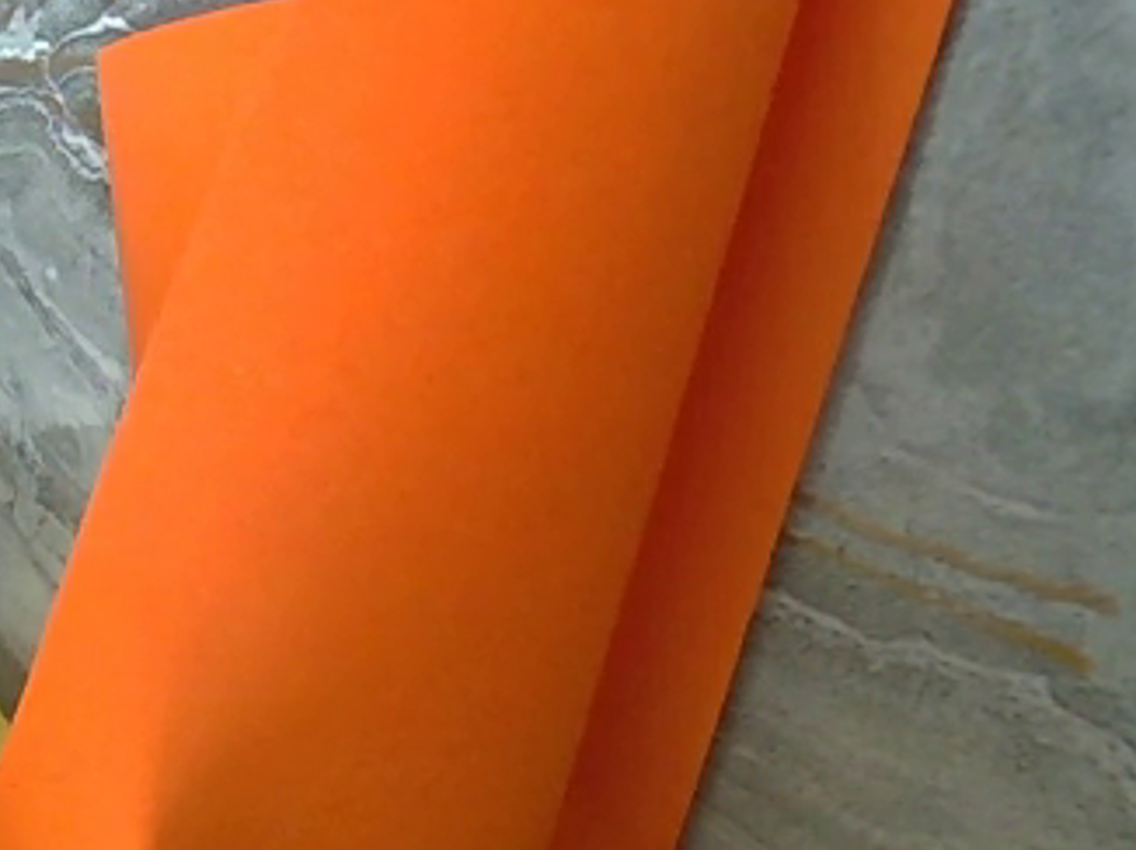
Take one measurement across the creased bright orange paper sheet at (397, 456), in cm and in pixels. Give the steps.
Actual size ≈ 4.0 cm
Opposite edges: (142, 373), (761, 575)
Size in the image = √((761 − 142)² + (575 − 373)²) = 651 px
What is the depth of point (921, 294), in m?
0.073
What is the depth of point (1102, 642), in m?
0.070
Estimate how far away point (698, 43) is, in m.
0.068
